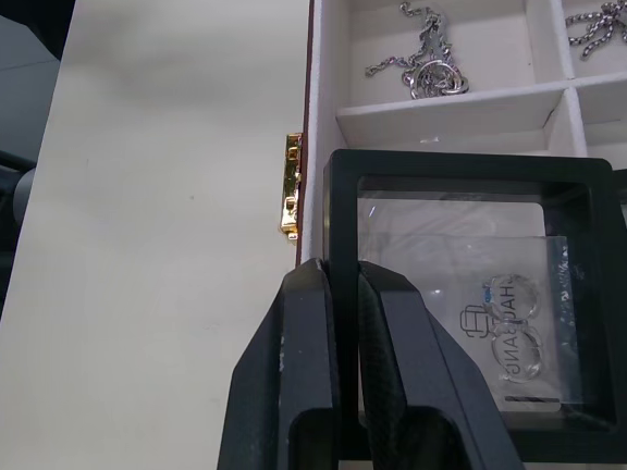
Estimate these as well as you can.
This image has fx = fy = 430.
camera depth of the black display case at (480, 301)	107 millimeters
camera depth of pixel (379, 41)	196 millimeters
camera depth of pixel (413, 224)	113 millimeters
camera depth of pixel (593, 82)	137 millimeters
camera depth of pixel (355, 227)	100 millimeters
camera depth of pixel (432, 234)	112 millimeters
